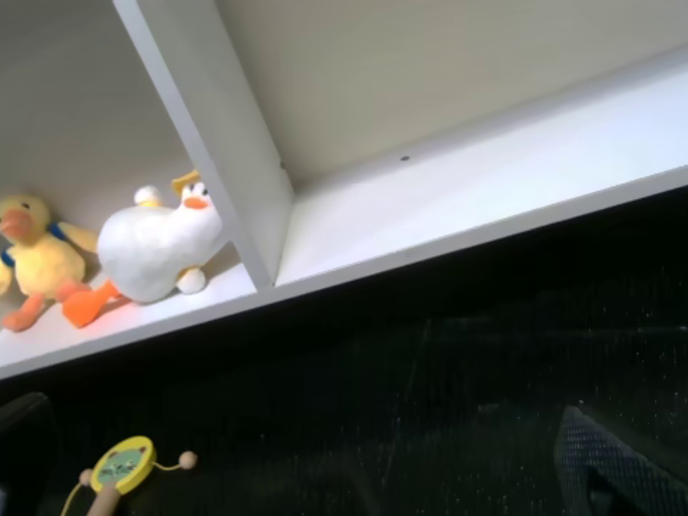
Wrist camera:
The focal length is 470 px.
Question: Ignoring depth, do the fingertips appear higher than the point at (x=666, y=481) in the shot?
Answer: yes

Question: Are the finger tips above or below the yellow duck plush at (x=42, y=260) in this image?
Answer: below

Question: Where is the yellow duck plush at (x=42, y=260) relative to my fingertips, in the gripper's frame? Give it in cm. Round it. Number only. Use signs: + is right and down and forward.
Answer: -23, 13, 32

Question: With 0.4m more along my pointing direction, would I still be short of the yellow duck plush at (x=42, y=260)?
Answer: no

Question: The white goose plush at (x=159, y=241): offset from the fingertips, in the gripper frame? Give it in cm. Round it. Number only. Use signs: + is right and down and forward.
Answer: -9, 7, 24

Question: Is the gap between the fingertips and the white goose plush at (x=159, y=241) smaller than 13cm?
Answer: no

